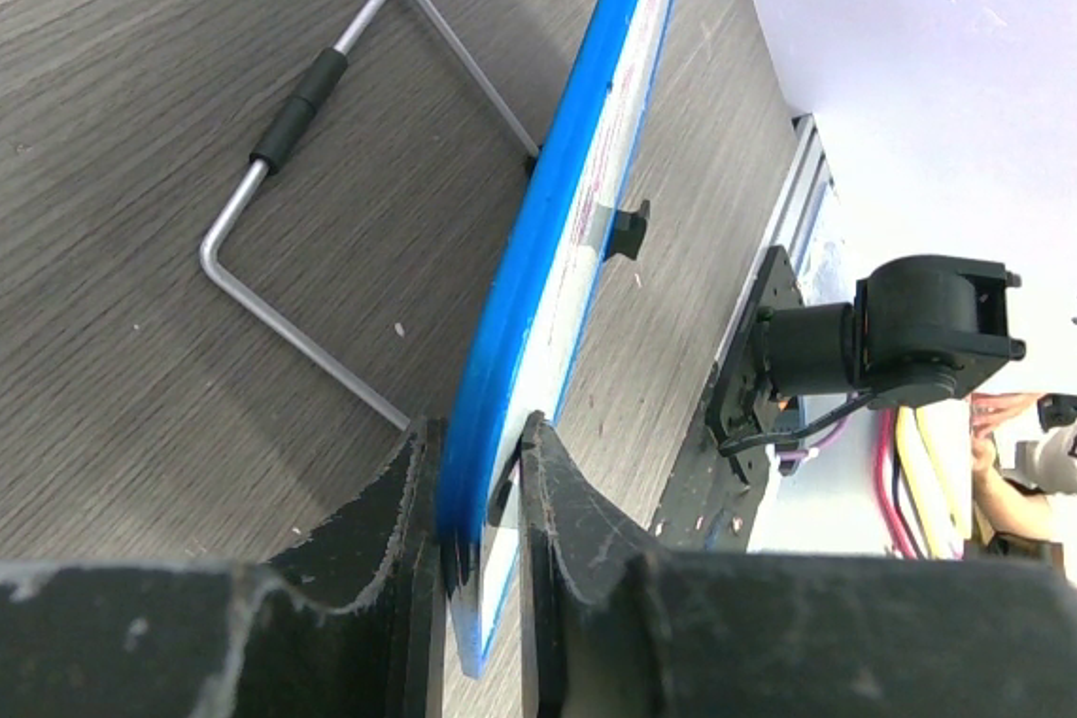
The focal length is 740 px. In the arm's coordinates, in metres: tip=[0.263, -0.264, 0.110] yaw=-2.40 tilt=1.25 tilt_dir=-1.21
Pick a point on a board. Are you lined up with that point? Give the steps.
Board: at (541, 293)
Going straight down, the gripper lands at: (223, 452)
Offset right in the image ≈ -0.034 m, ignoring height (the point only appears right of the landing spot because of the viewpoint)
Offset up in the image ≈ 0.015 m
Image right, in the arm's axes = (cos(yaw), sin(yaw)) = (cos(-2.40), sin(-2.40)) = (-0.737, -0.675)
Image up, in the arm's axes = (-sin(yaw), cos(yaw)) = (0.675, -0.737)
Move = offset right × image right + offset up × image up = -0.034 × (-0.737, -0.675) + 0.015 × (0.675, -0.737) = (0.035, 0.012) m
New position = tip + move = (0.263, -0.264) + (0.035, 0.012) = (0.298, -0.252) m
Distance to move = √(0.035² + 0.012²) = 0.037 m
Lined up (within 0.02 m)? 0.037 ≥ 0.02, so no
